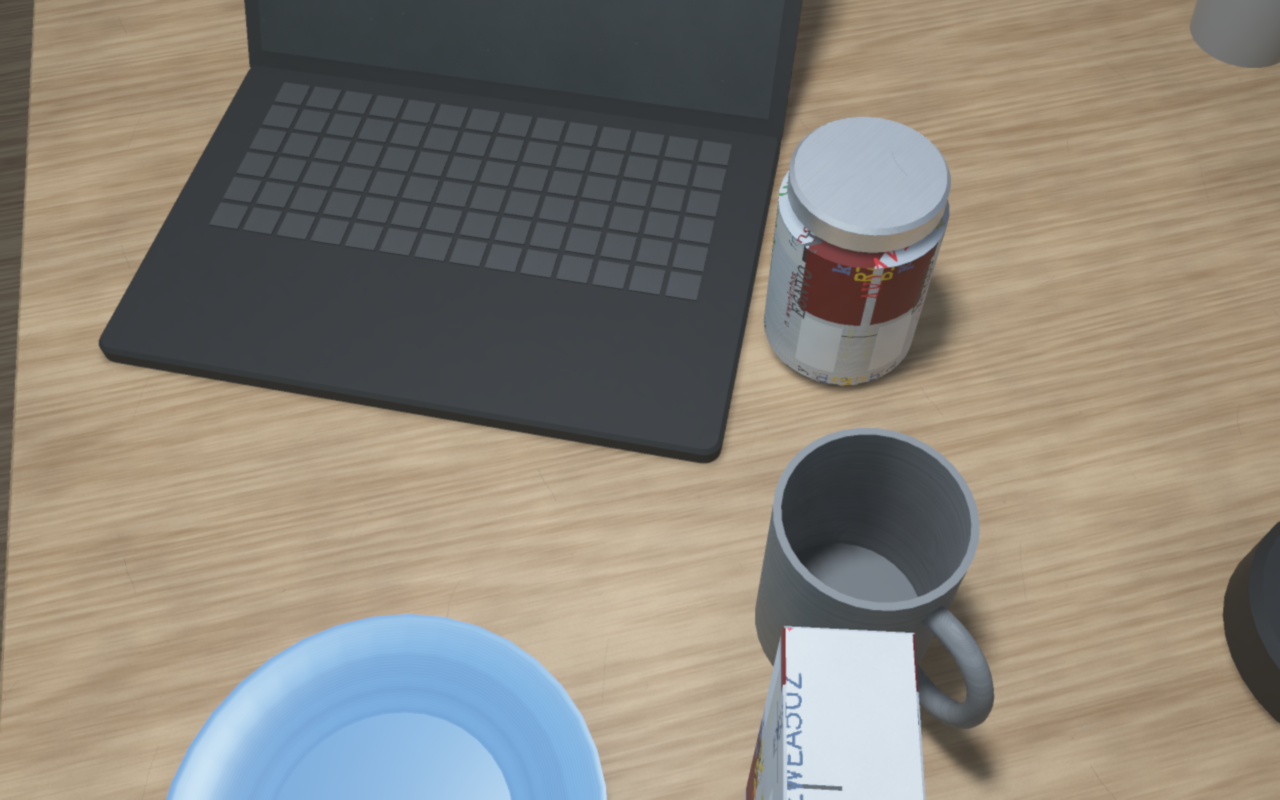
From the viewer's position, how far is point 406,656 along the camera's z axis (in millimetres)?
503

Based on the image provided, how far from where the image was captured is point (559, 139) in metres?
0.668

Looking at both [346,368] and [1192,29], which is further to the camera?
[1192,29]

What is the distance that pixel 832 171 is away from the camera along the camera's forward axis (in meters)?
0.512

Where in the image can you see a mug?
(876, 549)

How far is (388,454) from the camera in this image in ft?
1.877

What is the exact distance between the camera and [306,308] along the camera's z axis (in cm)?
60.5

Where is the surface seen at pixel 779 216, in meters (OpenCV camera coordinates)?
(0.062, -0.081, 0.530)

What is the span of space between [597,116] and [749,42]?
0.095 m

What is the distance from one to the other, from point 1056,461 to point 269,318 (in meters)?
0.392

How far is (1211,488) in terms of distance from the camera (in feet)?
1.827

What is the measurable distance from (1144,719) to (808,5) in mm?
465

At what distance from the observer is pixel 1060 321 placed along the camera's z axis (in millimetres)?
610

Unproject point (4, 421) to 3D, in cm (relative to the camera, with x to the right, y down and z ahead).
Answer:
(-79.1, 2.7, 148.9)

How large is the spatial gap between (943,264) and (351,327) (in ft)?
1.012

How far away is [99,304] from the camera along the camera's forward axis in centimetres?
62.4

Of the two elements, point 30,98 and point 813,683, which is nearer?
point 813,683

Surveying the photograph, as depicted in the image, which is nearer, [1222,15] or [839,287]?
[839,287]
